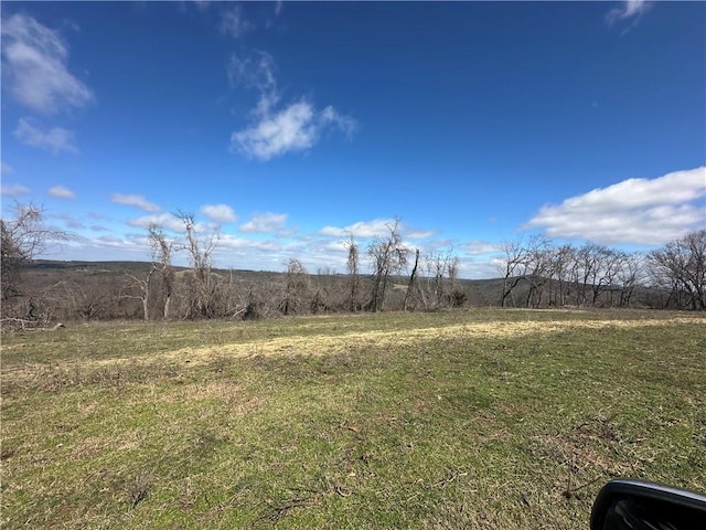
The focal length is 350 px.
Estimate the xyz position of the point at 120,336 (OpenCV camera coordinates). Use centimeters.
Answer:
(-894, 274, 1350)

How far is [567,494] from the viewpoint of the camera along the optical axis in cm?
300

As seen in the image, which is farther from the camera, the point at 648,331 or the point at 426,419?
the point at 648,331

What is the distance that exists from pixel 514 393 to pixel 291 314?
885 inches

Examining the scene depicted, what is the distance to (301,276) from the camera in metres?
28.6

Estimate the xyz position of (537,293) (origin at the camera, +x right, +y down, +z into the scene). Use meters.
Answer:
(21.08, 3.21, 40.00)

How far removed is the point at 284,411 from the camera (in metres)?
5.20

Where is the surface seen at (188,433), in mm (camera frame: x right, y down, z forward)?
(-2087, 2129, 4438)

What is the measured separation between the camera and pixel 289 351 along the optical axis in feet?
32.3

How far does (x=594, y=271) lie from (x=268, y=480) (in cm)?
5202

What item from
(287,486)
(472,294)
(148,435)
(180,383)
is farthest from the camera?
(472,294)

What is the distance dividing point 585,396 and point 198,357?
854cm

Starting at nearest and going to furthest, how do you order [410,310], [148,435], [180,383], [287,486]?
[287,486], [148,435], [180,383], [410,310]

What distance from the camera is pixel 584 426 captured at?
435cm

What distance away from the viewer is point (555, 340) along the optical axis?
11078mm

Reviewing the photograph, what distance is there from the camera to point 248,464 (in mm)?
3637

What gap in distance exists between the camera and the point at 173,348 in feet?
34.8

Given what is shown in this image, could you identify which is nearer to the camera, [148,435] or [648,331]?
[148,435]

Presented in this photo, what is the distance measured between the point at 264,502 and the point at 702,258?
50.7 m

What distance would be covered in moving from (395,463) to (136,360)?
25.8ft

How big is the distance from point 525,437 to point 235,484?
322 centimetres

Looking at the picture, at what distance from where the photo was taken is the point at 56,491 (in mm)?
3197
